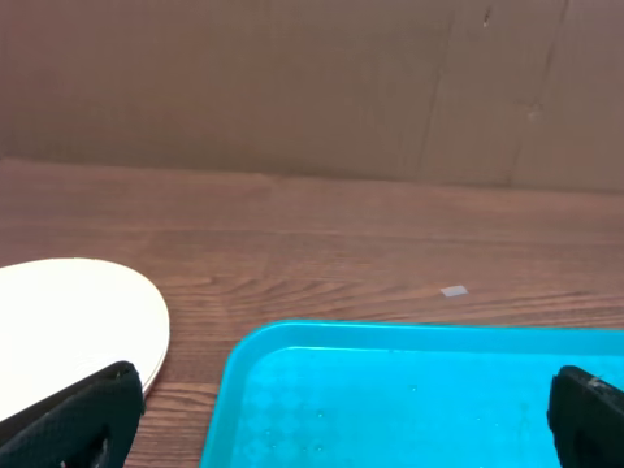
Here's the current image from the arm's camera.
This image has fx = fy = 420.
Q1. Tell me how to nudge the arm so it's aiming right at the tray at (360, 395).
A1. Aiming the tool tip at the tray without moving forward requires 1.0 centimetres right and 15.5 centimetres down.

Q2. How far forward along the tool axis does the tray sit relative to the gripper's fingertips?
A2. The approach depth from the fingertips to the tray is about 14.2 centimetres.

